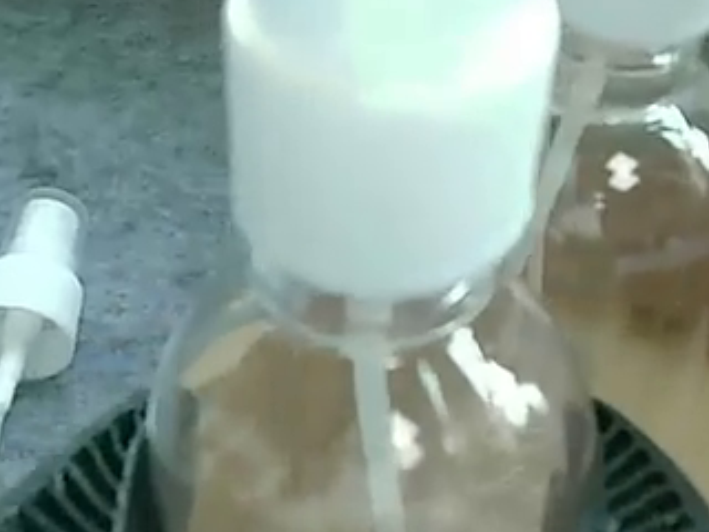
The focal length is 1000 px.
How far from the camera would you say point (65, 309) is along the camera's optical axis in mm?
204

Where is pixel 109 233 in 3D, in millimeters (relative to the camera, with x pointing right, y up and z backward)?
(-62, 8, -248)

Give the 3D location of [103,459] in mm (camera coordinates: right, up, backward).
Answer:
(-27, -21, -107)

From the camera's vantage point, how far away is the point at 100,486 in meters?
0.104

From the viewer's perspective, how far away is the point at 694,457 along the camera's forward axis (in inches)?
7.78

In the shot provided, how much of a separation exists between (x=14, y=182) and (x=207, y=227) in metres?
0.058

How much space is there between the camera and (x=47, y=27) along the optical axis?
336 mm

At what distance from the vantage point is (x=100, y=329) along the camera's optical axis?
0.727ft

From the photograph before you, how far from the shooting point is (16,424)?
0.656 ft

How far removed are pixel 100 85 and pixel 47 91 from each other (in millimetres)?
16

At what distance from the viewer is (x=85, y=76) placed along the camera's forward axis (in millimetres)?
311

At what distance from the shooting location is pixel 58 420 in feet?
0.658

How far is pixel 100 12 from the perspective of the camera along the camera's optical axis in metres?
0.345

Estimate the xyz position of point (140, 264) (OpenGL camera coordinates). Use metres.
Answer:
(-0.052, 0.000, -0.239)
